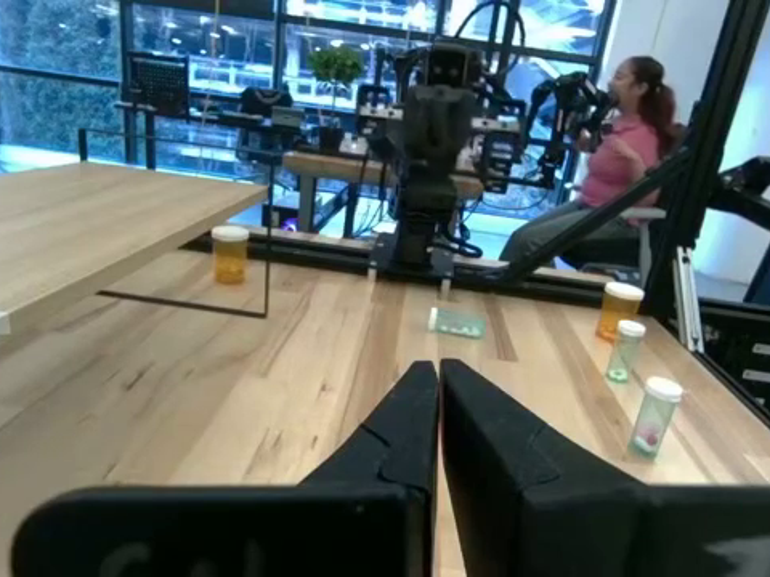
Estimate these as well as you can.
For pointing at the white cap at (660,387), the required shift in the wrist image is down.
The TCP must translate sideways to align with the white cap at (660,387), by 8.0 inches right.
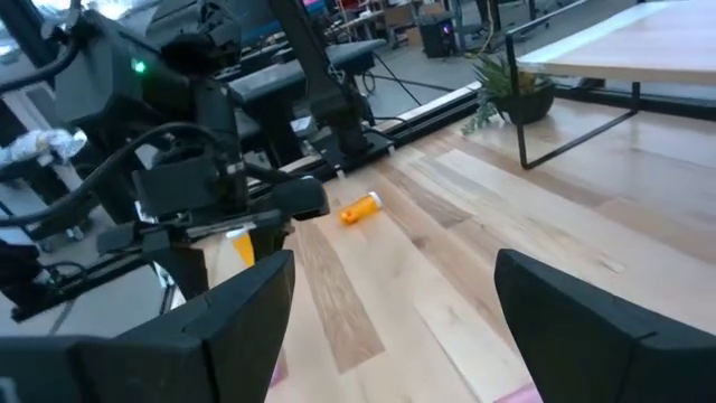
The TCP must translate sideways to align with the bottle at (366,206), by 0.2 inches left.
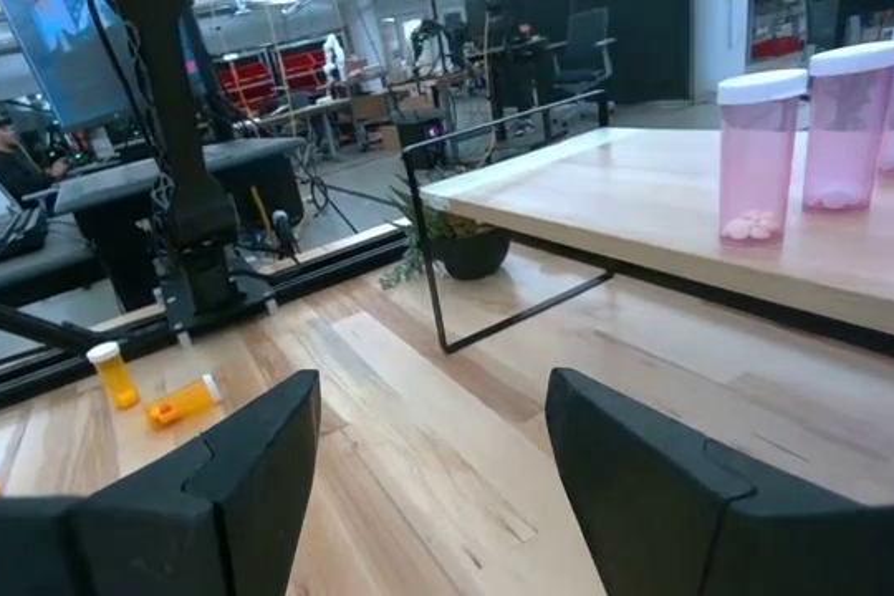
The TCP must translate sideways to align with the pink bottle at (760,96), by 4.9 inches right.
